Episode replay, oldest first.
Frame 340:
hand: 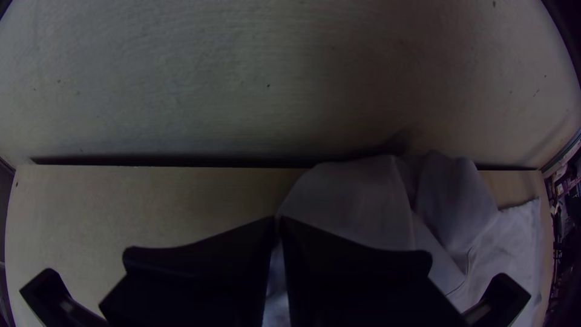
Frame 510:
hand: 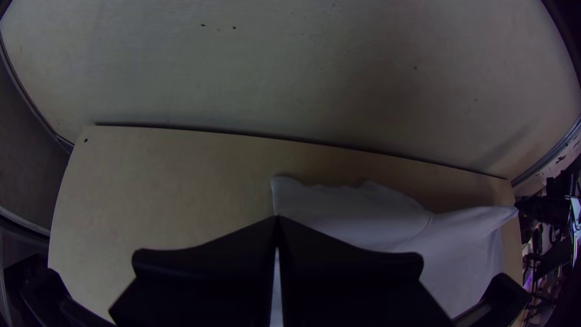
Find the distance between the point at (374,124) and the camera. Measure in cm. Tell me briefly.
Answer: 26.8 cm from the camera.
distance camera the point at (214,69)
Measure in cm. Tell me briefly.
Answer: Around 19.8 cm.
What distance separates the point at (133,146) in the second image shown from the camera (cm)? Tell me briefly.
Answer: It's 22.8 cm away.
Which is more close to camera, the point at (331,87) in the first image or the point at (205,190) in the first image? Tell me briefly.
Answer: The point at (331,87) in the first image, it seems.
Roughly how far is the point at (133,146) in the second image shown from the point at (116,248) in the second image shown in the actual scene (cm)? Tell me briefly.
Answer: roughly 13.3 cm
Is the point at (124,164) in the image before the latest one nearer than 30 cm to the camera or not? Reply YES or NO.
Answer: YES.
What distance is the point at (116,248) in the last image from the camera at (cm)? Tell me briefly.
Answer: 17.0 cm from the camera.
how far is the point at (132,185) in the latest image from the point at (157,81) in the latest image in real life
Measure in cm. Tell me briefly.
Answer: Straight line: 12.7 cm.
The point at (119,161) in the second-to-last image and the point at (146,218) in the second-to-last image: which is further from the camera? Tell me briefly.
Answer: The point at (119,161) in the second-to-last image, I'd say.
